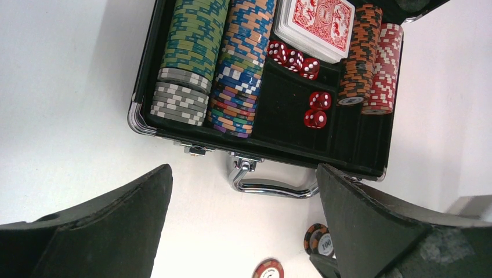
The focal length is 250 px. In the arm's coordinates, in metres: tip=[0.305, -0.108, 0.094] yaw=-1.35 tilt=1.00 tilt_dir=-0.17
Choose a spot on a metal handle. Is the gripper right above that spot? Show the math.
Metal handle: at (263, 186)
Going straight down, the gripper lands at: (196, 161)
Error right in the picture ≈ 0.068 m
Error up in the picture ≈ -0.029 m
Picture right, in the arm's axes = (cos(yaw), sin(yaw)) = (cos(-1.35), sin(-1.35)) = (0.219, -0.976)
Picture up, in the arm's axes = (-sin(yaw), cos(yaw)) = (0.976, 0.219)
Move = error right × picture right + error up × picture up = 0.068 × (0.219, -0.976) + (-0.029) × (0.976, 0.219) = (-0.013, -0.073) m
Goal = tip + move = (0.305, -0.108) + (-0.013, -0.073) = (0.292, -0.181) m
Length of the move = √((-0.013)² + (-0.073)²) = 0.074 m
Lined up (within 0.02 m)? 0.074 ≥ 0.02, so no
